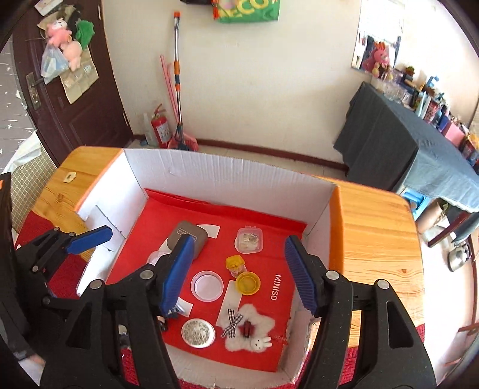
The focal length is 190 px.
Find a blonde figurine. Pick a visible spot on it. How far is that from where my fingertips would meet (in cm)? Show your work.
Where the fingertips would meet: at (239, 242), depth ~ 12.9 cm
Blonde figurine: at (235, 264), depth ~ 18.6 cm
Ahead = object depth - fingertip depth = 18.6 - 12.9 = 5.7 cm
Right of the fingertips ~ -0.3 cm
Down from the fingertips ~ 4.1 cm
Total distance = sqrt(ahead**2 + right**2 + down**2) = sqrt(5.7**2 + (-0.3)**2 + 4.1**2) = 7.0 cm
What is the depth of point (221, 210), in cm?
26.0
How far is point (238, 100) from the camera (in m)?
1.126
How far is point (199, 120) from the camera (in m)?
1.305
